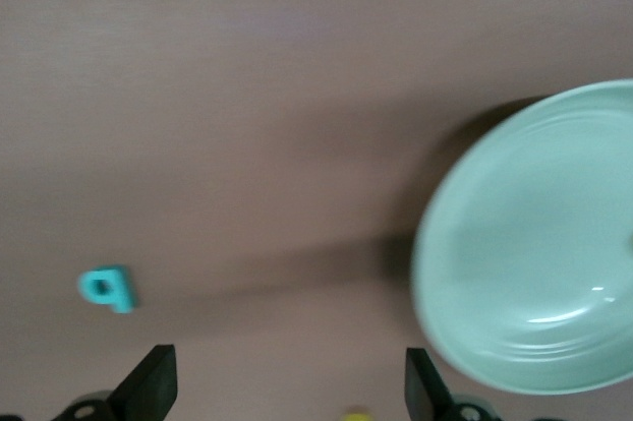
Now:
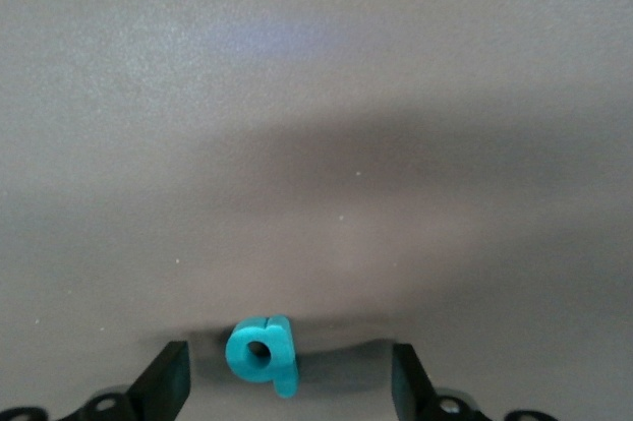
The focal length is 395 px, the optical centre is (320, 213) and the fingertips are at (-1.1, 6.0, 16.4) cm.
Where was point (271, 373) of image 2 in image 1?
[110, 298]
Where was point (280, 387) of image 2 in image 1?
[116, 307]
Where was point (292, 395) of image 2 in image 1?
[128, 311]
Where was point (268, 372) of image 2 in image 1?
[108, 298]
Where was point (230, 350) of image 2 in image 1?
[82, 284]
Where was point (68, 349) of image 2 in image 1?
out of view
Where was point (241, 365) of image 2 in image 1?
[89, 293]
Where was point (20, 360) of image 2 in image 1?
out of view
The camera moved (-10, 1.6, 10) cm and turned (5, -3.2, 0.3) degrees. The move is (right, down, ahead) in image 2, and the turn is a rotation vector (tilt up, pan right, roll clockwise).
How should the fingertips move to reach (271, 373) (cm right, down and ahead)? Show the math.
Same point in image 1: (110, 298)
Lens distortion: small
Corrected for the turn = (110, 298) rotated by (-5, 3.2, -0.3) degrees = (134, 333)
Shift in x = 134 - 271 = -137 px
Pixels from centre = 134 - 320 = -186 px
Depth = (focal length * move right - pixels from centre * move ahead) / shift = (395 * (-10) - (-186) * 10) / (-137) = (-3950 - (-1860)) / (-137) = -2090 / (-137) = 15.3 cm
Right of the camera = (x - centre x) * depth / focal length = (271 - 320) * 15.3 / 395 = -1.9 cm
Down from the camera = (y - centre y) * depth / focal length = (373 - 213) * 15.3 / 395 = 6.2 cm
Offset = (right, down, depth) - fingertips = (-1.9, 6.2, 15.3) - (-1.1, 6.0, 16.4) = (-0.8, 0.2, -1.1) cm
Between the fingers? yes
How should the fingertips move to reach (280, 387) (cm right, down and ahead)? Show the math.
Same point in image 1: (116, 307)
Lens distortion: small
Corrected for the turn = (116, 307) rotated by (-5, 3.2, -0.3) degrees = (139, 342)
Shift in x = 139 - 280 = -141 px
Pixels from centre = 139 - 320 = -181 px
Depth = (focal length * move right - pixels from centre * move ahead) / shift = (395 * (-10) - (-181) * 10) / (-141) = (-3950 - (-1810)) / (-141) = -2140 / (-141) = 15.2 cm
Right of the camera = (x - centre x) * depth / focal length = (280 - 320) * 15.2 / 395 = -1.5 cm
Down from the camera = (y - centre y) * depth / focal length = (387 - 213) * 15.2 / 395 = 6.7 cm
Offset = (right, down, depth) - fingertips = (-1.5, 6.7, 15.2) - (-1.1, 6.0, 16.4) = (-0.4, 0.7, -1.2) cm
Between the fingers? yes
